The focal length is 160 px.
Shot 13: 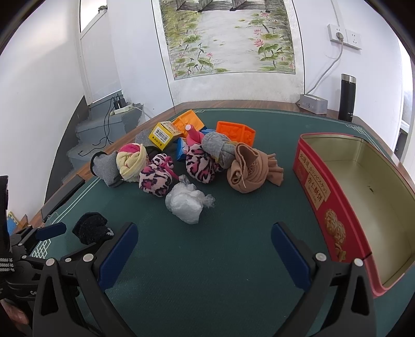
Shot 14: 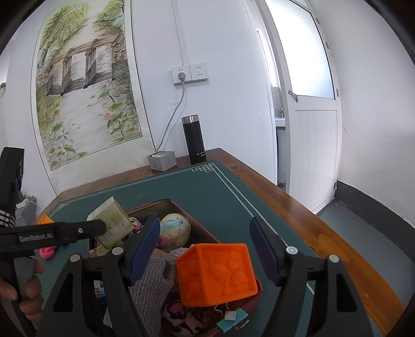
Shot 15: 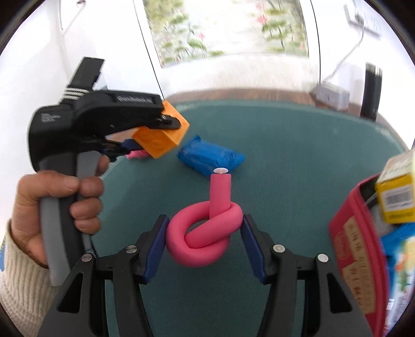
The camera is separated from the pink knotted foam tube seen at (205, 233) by 10 cm.
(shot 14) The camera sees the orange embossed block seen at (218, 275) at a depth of 11 cm.
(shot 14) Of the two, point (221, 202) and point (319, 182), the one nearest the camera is point (221, 202).
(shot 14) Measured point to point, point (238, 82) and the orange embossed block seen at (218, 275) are 84 cm apart.
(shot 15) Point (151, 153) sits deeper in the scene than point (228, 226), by 12 cm.
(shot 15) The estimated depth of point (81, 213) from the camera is 10 cm.
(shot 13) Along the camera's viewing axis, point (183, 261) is 15 cm out.
